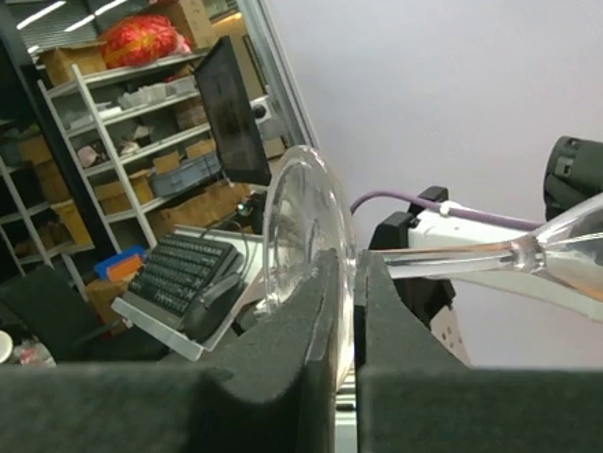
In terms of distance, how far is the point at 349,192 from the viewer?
0.94 metres

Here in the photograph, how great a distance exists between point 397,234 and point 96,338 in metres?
2.96

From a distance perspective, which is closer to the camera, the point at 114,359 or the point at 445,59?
the point at 445,59

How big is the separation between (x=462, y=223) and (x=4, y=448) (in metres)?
0.49

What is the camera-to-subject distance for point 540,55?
0.71 metres

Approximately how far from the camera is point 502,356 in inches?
36.27

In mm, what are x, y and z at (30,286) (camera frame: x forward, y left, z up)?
(3202, 1355, -297)

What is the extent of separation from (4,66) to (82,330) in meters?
2.24

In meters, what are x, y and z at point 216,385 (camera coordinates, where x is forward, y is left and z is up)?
(0.042, 0.006, -0.011)

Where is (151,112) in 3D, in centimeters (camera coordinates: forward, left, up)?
(463.1, 113.0, 87.6)

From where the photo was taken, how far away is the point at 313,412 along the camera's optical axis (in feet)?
0.21

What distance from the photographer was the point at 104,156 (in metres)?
4.39

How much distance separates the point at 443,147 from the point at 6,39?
4.28 metres

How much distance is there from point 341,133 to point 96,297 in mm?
3665

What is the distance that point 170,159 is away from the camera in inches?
182.87

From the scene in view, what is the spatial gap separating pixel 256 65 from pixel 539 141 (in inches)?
17.46

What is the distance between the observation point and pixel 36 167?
450.8 cm

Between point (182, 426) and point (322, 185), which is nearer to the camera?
point (182, 426)

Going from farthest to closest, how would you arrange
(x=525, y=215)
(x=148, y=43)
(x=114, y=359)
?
(x=148, y=43) > (x=114, y=359) > (x=525, y=215)

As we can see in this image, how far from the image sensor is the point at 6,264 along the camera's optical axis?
4.59 m

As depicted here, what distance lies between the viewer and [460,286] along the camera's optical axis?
2.985ft

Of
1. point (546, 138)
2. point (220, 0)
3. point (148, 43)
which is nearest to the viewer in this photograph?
point (546, 138)
